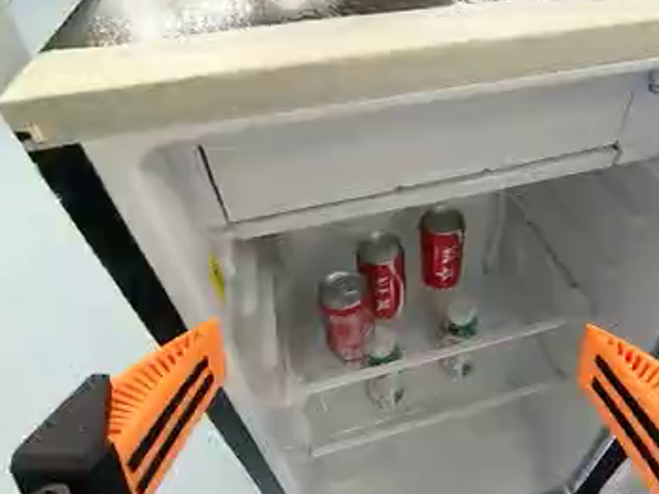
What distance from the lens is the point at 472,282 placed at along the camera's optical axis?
79.8cm

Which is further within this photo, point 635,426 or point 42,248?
point 42,248

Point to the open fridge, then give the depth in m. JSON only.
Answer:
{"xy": [427, 70], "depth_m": 0.200}

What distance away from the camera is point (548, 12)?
0.674 ft

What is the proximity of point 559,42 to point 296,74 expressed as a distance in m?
0.124

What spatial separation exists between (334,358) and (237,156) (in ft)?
1.208

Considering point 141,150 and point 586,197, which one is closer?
point 141,150

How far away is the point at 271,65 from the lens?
192 millimetres

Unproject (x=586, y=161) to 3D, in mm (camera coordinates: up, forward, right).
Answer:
(77, 373, 232)

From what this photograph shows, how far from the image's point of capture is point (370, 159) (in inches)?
12.91

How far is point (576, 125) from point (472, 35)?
0.200 meters

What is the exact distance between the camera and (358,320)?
49.4cm

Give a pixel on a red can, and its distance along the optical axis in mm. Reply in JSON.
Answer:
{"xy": [345, 318], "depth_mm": 487}

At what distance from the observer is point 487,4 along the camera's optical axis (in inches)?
8.65

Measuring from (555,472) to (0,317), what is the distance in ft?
4.154

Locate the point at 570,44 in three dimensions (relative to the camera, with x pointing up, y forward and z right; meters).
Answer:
(0.097, 0.197, 0.115)

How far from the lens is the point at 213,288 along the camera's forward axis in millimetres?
313

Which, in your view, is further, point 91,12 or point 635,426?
point 91,12

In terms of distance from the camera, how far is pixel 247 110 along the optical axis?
204 mm
